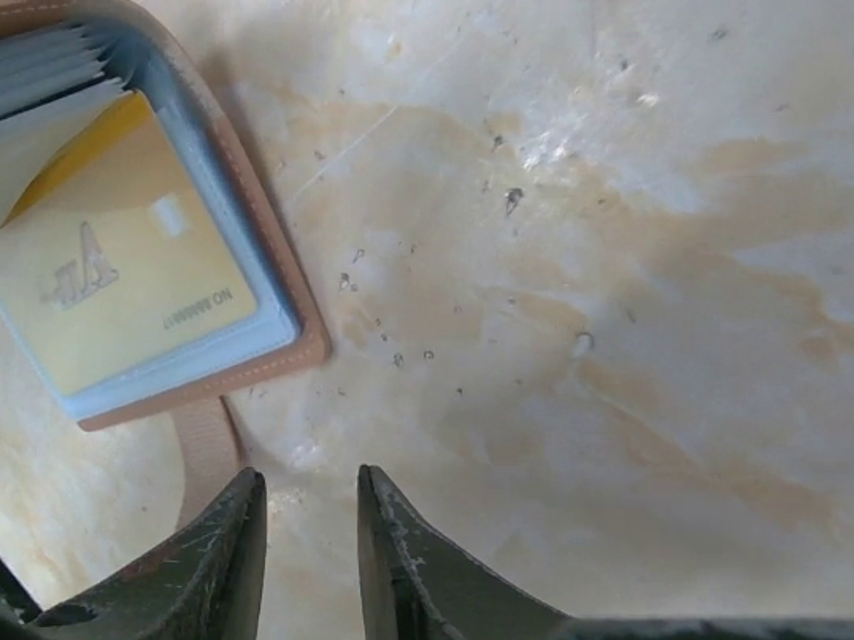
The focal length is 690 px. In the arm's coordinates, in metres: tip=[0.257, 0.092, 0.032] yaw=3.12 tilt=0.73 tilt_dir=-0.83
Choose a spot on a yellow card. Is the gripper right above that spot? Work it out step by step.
Yellow card: at (107, 266)
Spot straight below the gripper: (358, 444)
Gap right in the picture ~ -0.063 m
Gap up in the picture ~ 0.039 m
Picture right, in the arm's axes = (cos(yaw), sin(yaw)) = (cos(3.12), sin(3.12)) = (-1.000, 0.022)
Picture up, in the arm's axes = (-sin(yaw), cos(yaw)) = (-0.022, -1.000)
Move = gap right * picture right + gap up * picture up = -0.063 * (-1.000, 0.022) + 0.039 * (-0.022, -1.000) = (0.062, -0.040) m
Goal = tip + move = (0.257, 0.092) + (0.062, -0.040) = (0.319, 0.052) m
Length of the move = sqrt(0.062**2 + (-0.040)**2) = 0.074 m
Lined up (within 0.02 m)? 0.074 >= 0.02, so no
